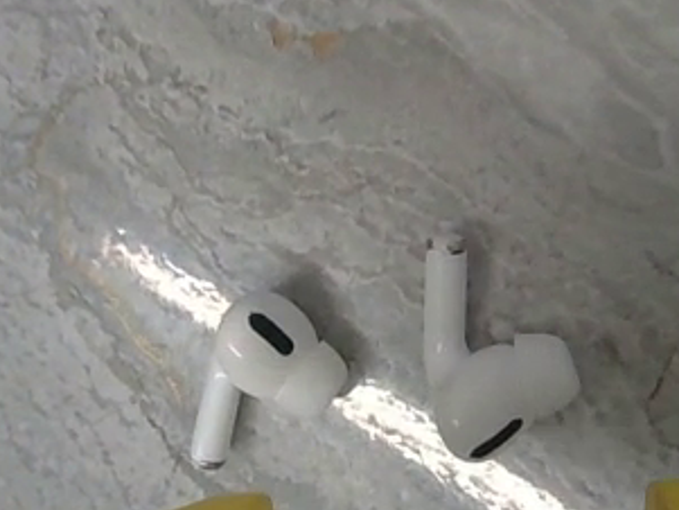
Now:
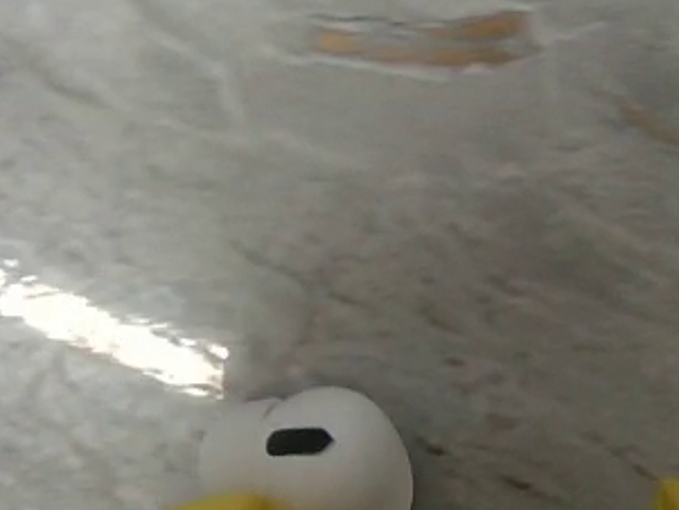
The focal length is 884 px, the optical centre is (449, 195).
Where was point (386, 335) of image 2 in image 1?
out of view
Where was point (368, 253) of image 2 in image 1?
out of view
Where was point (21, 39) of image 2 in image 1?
[510, 81]
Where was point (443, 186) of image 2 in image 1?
out of view
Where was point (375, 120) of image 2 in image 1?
out of view
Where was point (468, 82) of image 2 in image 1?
out of view
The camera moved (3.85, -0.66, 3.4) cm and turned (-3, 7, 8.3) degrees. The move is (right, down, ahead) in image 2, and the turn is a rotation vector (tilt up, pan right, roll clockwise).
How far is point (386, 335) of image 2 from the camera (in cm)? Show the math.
In image 1: out of view, so can't triangulate
Depth by eye ≈ 10.0 cm
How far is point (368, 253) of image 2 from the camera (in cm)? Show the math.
In image 1: out of view, so can't triangulate
Depth by eye ≈ 9.9 cm
